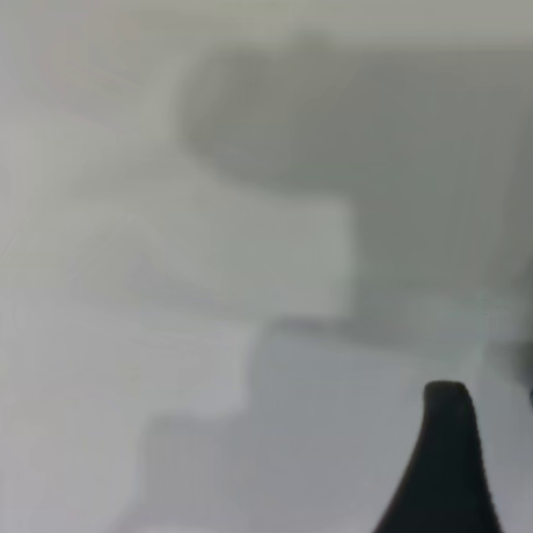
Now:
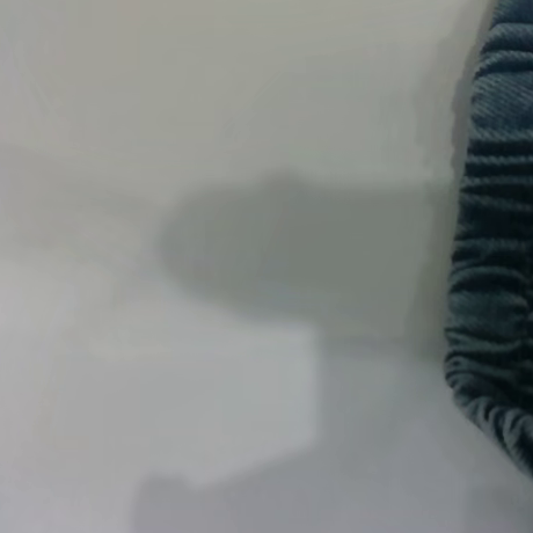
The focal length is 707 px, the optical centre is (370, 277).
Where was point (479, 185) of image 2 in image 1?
out of view
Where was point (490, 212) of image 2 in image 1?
out of view
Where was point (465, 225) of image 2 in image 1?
out of view
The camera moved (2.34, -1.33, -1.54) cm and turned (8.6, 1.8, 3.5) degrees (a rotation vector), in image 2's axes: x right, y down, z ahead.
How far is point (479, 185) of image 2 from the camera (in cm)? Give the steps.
In image 1: out of view, so can't triangulate
Estimated depth ≈ 16.2 cm
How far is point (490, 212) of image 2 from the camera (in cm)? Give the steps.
In image 1: out of view, so can't triangulate
Estimated depth ≈ 16.2 cm
